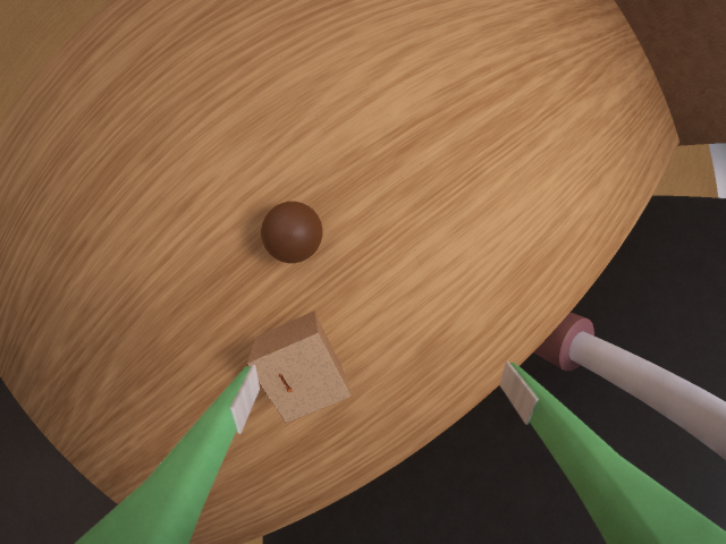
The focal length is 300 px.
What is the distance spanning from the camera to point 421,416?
0.359m

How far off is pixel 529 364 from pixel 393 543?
1.510 ft

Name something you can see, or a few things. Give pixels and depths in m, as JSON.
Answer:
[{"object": "box", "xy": [298, 367], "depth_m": 0.246}, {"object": "ball", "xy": [292, 231], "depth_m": 0.235}]

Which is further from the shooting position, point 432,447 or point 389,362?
point 432,447

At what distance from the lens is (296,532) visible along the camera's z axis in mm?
516

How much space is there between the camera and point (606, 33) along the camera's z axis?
0.331 meters

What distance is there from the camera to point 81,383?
0.843 ft

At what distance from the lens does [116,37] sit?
7.80 inches

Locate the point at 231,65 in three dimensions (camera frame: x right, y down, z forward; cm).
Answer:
(-13.7, -21.6, 24.4)

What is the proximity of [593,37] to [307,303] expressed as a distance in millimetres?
680

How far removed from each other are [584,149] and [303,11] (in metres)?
0.431

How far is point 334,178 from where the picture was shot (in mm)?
288

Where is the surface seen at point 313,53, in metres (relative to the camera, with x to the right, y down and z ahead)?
(-0.052, -0.230, 0.259)

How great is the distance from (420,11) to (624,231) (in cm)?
48.5

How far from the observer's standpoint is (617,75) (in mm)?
349

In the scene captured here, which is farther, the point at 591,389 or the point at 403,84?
the point at 591,389

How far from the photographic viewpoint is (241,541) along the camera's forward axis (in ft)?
1.136

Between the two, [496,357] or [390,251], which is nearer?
[390,251]
